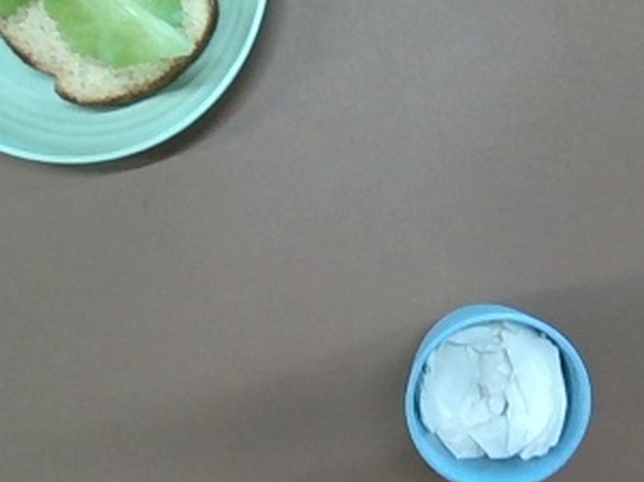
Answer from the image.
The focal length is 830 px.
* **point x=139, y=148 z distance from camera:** 0.42 metres
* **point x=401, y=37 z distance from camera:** 0.44 metres
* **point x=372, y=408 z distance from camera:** 0.45 metres
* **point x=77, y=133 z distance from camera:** 0.44 metres
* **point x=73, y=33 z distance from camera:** 0.41 metres
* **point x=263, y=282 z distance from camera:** 0.45 metres
